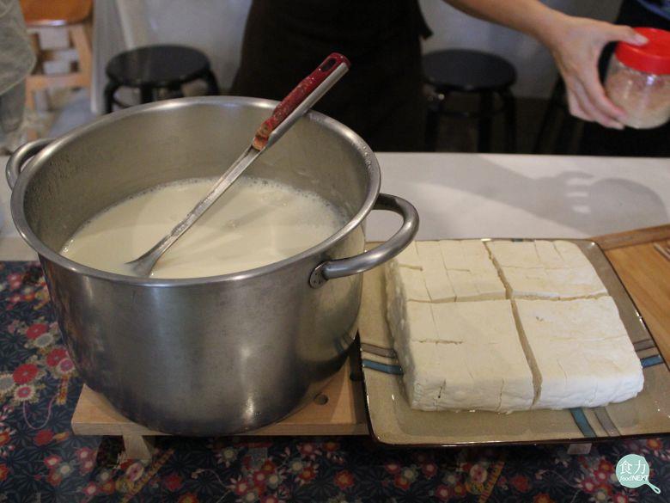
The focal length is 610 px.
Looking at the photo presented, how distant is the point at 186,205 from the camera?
0.98 metres

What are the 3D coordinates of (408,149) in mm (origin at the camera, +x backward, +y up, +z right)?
(-1783, 299, 215)

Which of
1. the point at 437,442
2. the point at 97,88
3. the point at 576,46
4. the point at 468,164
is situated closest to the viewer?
the point at 437,442

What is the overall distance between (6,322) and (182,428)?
0.45 metres

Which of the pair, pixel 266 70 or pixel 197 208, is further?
pixel 266 70

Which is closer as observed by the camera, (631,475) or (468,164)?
(631,475)

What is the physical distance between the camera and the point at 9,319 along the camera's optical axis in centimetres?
98

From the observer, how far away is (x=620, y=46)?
1.03 metres

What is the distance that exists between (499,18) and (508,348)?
2.64 ft

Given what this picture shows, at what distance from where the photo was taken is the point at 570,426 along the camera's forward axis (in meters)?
0.76

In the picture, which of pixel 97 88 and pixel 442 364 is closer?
pixel 442 364

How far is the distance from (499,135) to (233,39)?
1427 mm

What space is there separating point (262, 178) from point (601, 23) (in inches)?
27.2

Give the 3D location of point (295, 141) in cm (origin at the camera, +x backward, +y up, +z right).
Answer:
(-93, 17, -6)

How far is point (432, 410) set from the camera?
2.52 feet

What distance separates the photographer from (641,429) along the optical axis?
76cm

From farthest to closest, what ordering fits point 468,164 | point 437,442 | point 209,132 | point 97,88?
point 97,88, point 468,164, point 209,132, point 437,442

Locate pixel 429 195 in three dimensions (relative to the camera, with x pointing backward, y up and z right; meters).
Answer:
(-1.29, 0.12, 0.20)

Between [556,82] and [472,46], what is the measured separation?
0.45m

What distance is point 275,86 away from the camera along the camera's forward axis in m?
1.63

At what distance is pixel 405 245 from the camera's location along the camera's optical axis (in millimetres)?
653

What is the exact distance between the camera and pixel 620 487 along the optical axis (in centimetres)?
78

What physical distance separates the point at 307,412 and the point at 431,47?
255 centimetres
